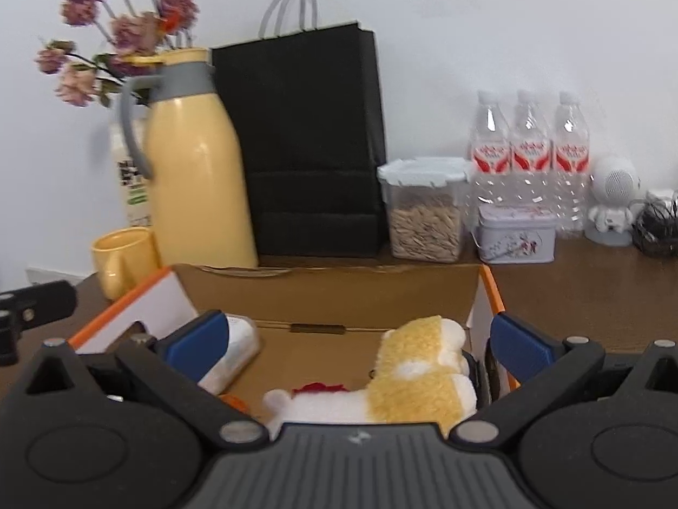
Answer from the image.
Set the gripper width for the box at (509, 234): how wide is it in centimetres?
Around 7.4 centimetres
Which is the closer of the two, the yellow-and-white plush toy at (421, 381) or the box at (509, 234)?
The yellow-and-white plush toy
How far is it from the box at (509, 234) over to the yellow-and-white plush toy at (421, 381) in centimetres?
Around 36.1 centimetres
